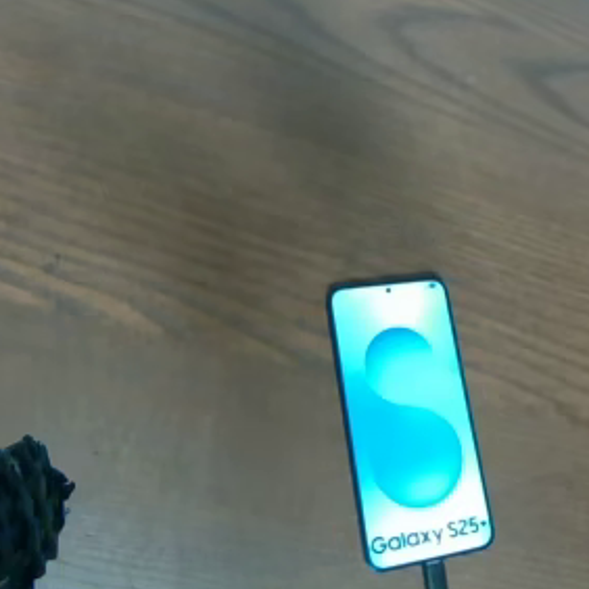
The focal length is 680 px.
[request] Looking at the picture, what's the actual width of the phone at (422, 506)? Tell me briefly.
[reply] Maybe 7.5 centimeters.
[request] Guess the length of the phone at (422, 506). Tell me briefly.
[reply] Approximately 15.9 centimeters.
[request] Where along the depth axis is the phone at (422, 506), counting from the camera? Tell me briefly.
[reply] Somewhere near 37.6 centimeters.
